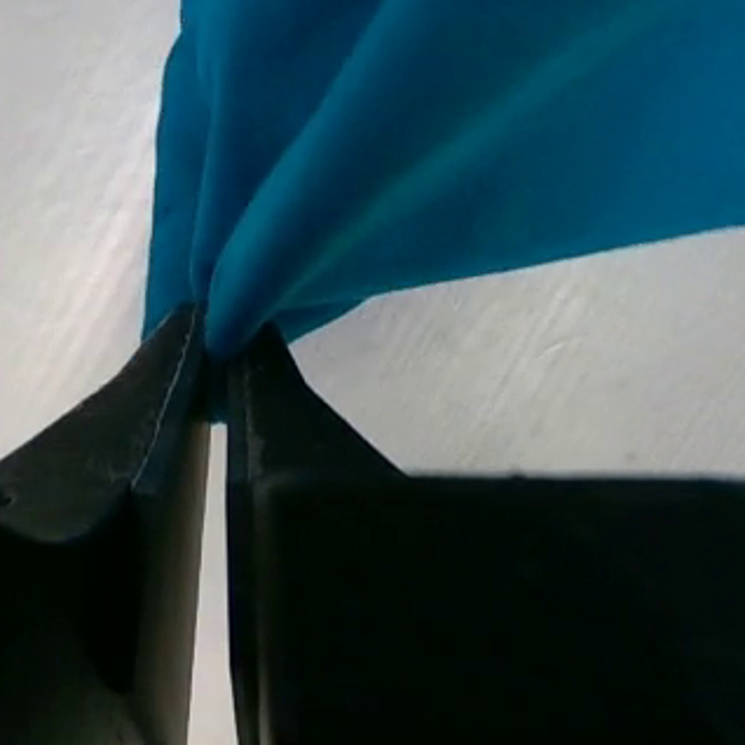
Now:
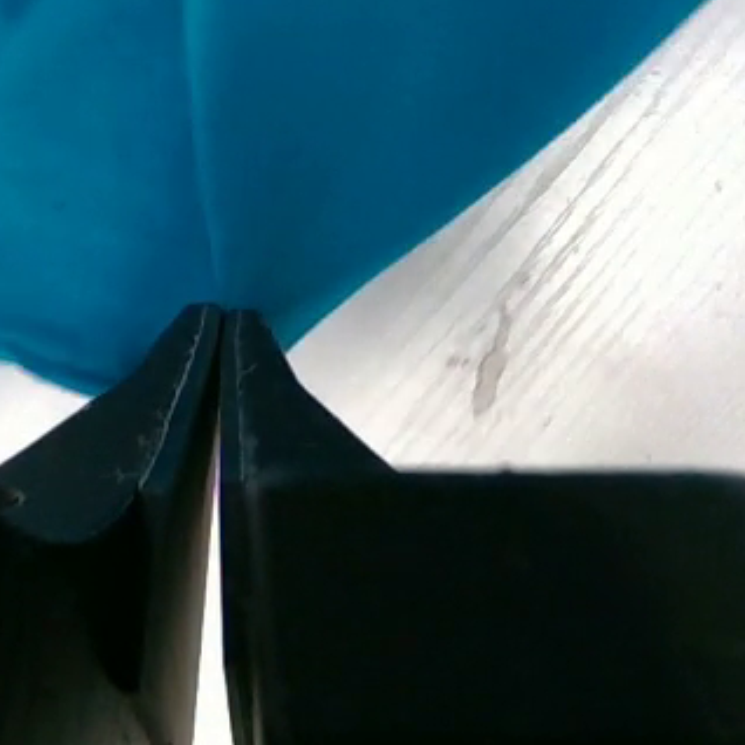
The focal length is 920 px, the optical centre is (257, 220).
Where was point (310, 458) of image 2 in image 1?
on the gripper
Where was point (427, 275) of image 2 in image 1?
hidden
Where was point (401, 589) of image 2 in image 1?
on the gripper
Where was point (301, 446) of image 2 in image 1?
on the gripper
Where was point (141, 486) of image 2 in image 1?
on the gripper
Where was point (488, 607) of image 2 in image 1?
on the gripper
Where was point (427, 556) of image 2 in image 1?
on the gripper
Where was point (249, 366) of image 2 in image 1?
on the gripper
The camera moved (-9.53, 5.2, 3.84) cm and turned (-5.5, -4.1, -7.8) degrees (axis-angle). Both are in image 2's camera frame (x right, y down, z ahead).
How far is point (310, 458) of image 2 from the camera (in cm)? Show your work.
Match in image 1: it moves with the camera, so can't triangulate
Depth ≈ 8.5 cm
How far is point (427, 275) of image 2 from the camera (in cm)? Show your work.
Match in image 1: hidden, so can't triangulate
Depth ≈ 21.6 cm
